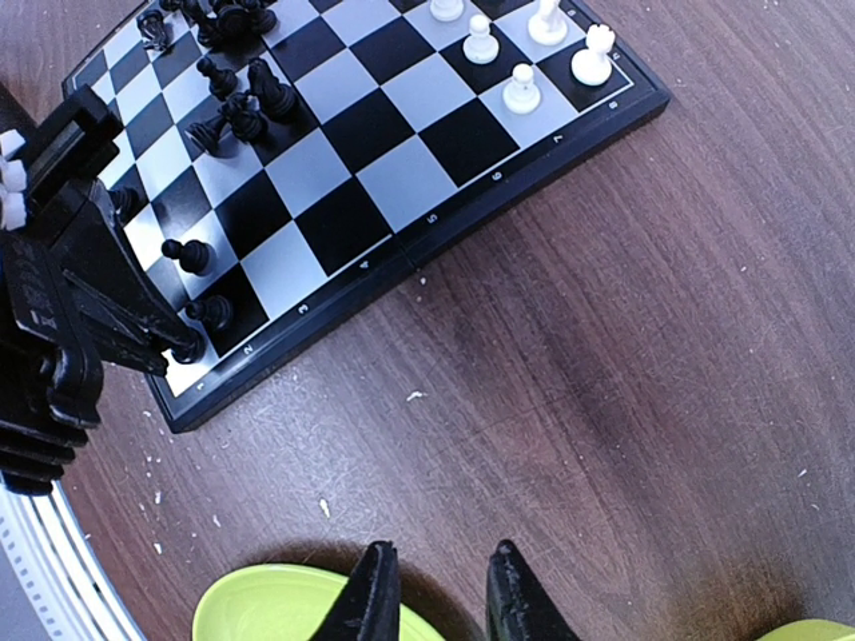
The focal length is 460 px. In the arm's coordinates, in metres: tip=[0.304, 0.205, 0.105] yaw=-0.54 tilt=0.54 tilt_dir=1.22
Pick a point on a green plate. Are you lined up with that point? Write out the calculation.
Green plate: pixel (259, 601)
Where the gripper would land: (466, 470)
Offset right in the picture ≈ -0.103 m
Offset up in the picture ≈ -0.076 m
Picture right, in the arm's axes = (cos(yaw), sin(yaw)) = (cos(-0.54), sin(-0.54)) = (0.858, -0.514)
Picture up, in the arm's axes = (-sin(yaw), cos(yaw)) = (0.514, 0.858)
Move = offset right × picture right + offset up × picture up = -0.103 × (0.858, -0.514) + (-0.076) × (0.514, 0.858) = (-0.127, -0.012) m
New position = tip + move = (0.304, 0.205) + (-0.127, -0.012) = (0.177, 0.193) m
Length of the move = √((-0.127)² + (-0.012)²) = 0.128 m
Lined up (within 0.02 m)? 0.128 ≥ 0.02, so no
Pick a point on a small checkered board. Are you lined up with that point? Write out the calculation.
Small checkered board: pixel (402, 150)
Where the gripper would land: (466, 470)
Offset right in the picture ≈ -0.022 m
Offset up in the picture ≈ 0.135 m
Picture right, in the arm's axes = (cos(yaw), sin(yaw)) = (cos(-0.54), sin(-0.54)) = (0.858, -0.514)
Picture up, in the arm's axes = (-sin(yaw), cos(yaw)) = (0.514, 0.858)
Move = offset right × picture right + offset up × picture up = -0.022 × (0.858, -0.514) + 0.135 × (0.514, 0.858) = (0.051, 0.127) m
New position = tip + move = (0.304, 0.205) + (0.051, 0.127) = (0.355, 0.332) m
Length of the move = √(0.051² + 0.127²) = 0.137 m
Lined up (within 0.02 m)? 0.137 ≥ 0.02, so no
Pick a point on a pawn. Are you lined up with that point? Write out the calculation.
Pawn: pixel (521, 94)
Where the gripper would land: (466, 470)
Offset right in the picture ≈ 0.030 m
Offset up in the picture ≈ 0.154 m
Picture right, in the arm's axes = (cos(yaw), sin(yaw)) = (cos(-0.54), sin(-0.54)) = (0.858, -0.514)
Picture up, in the arm's axes = (-sin(yaw), cos(yaw)) = (0.514, 0.858)
Move = offset right × picture right + offset up × picture up = 0.030 × (0.858, -0.514) + 0.154 × (0.514, 0.858) = (0.105, 0.117) m
New position = tip + move = (0.304, 0.205) + (0.105, 0.117) = (0.409, 0.322) m
Length of the move = √(0.105² + 0.117²) = 0.157 m
Lined up (within 0.02 m)? 0.157 ≥ 0.02, so no
